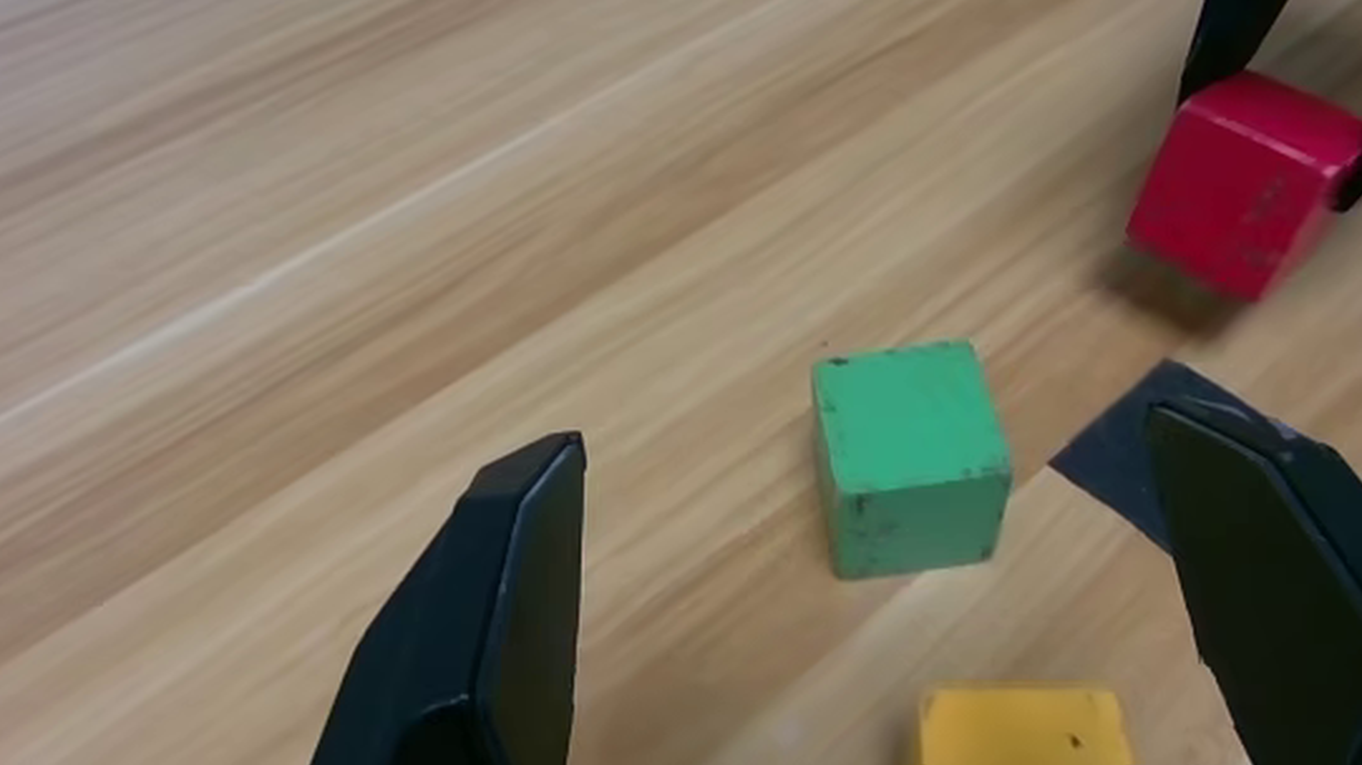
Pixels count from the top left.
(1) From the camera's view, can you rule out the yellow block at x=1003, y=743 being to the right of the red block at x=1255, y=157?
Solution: Yes.
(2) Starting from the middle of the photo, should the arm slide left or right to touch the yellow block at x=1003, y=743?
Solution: Right.
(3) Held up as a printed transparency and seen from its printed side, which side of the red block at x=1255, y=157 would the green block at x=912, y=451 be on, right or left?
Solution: Left.
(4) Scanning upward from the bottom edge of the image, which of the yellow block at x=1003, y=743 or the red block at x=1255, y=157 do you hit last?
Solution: The red block.
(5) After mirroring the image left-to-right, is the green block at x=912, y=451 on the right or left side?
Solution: Left.
